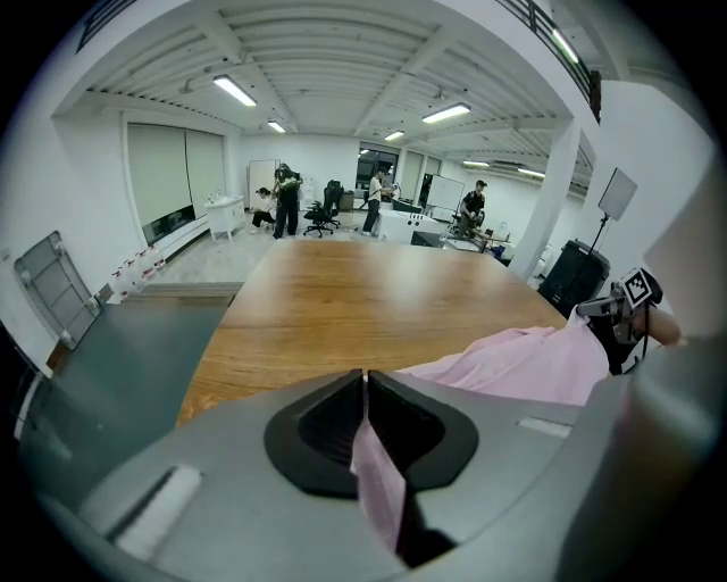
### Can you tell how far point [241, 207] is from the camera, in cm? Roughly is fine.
roughly 346 cm

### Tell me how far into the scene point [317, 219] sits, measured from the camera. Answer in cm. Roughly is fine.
roughly 351 cm

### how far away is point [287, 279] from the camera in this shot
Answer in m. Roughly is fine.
roughly 0.40 m

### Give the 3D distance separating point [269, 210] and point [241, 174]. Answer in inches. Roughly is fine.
roughly 118 in

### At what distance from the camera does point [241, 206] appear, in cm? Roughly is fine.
roughly 346 cm

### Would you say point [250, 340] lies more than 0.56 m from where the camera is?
nope

